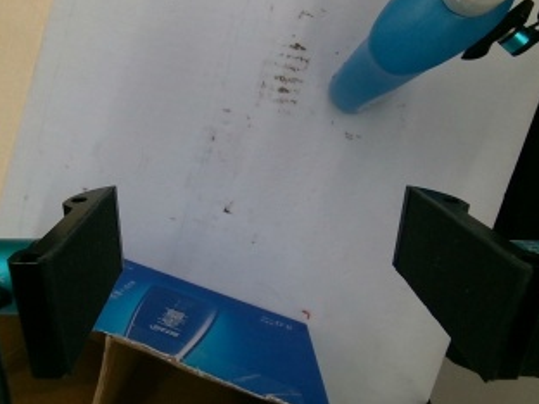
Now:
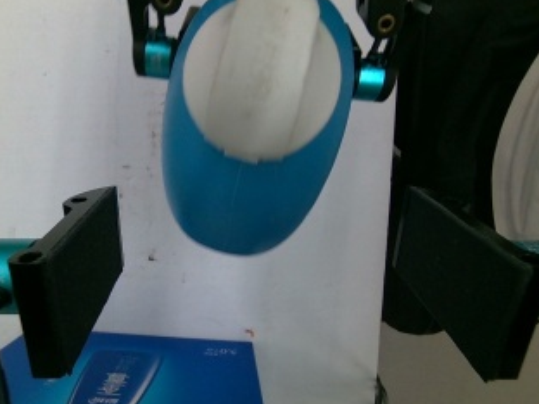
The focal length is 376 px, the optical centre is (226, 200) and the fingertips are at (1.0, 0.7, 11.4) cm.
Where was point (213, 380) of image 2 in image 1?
[270, 346]
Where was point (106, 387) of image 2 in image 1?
[165, 319]
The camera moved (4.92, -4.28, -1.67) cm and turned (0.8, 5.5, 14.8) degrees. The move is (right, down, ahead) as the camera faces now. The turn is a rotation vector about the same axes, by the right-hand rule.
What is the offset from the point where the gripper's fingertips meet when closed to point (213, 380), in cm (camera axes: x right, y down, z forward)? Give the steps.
In image 1: (270, 346)
Lens distortion: small
With the camera's turn undone = (270, 346) rotated by (-0.8, -5.5, -14.8) degrees = (270, 339)
Parallax in x = 270 - 213 = 57 px
Pixels from centre = 270 - 226 = 44 px
Depth = (focal length * move right - pixels from centre * move ahead) / parallax = (376 * 4.92 - 44 * (-1.67)) / 57 = (1849.92 - (-73.48)) / 57 = 1923.4 / 57 = 33.7 cm
Right of the camera: about -1.2 cm
Down from the camera: about 16.3 cm
From the fingertips = (right, down, depth) - fingertips = (-1.2, 16.3, 33.7) - (1.0, 0.7, 11.4) = (-2.2, 15.6, 22.3) cm
Between the fingers? no
